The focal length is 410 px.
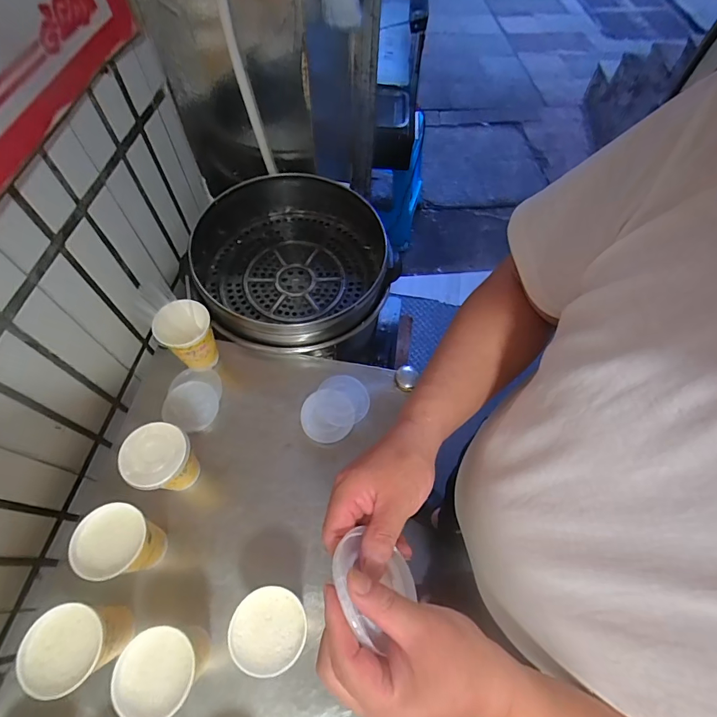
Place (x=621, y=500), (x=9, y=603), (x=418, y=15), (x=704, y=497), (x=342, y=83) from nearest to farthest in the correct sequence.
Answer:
(x=704, y=497), (x=621, y=500), (x=9, y=603), (x=342, y=83), (x=418, y=15)

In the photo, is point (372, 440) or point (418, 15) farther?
point (418, 15)

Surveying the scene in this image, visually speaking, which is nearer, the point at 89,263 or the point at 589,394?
the point at 589,394

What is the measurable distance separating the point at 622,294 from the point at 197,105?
80.1cm

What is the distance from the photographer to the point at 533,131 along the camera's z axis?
2.030 metres

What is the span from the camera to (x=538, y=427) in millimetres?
304

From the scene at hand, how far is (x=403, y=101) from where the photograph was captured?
1.327 metres

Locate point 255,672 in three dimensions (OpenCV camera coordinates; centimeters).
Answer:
(-10.1, 31.0, 40.0)

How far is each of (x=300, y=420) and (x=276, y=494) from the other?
0.362ft

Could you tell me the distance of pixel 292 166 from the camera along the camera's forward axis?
812mm

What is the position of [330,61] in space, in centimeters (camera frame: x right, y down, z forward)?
(-6.1, -63.3, 86.6)

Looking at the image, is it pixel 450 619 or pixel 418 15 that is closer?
pixel 450 619

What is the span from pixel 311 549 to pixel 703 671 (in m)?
0.422

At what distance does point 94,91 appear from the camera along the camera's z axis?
515mm

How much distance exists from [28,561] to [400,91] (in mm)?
1444

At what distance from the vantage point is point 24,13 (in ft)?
1.316

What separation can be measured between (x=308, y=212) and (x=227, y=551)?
2.093 ft

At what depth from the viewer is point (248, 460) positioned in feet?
1.946

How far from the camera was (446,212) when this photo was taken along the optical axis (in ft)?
6.299

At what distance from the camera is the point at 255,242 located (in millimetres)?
834

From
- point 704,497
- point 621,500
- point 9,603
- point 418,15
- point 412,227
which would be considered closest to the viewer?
point 704,497

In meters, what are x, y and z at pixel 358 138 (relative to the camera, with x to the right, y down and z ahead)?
(0.001, -0.635, 1.172)

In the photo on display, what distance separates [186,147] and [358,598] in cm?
76.0
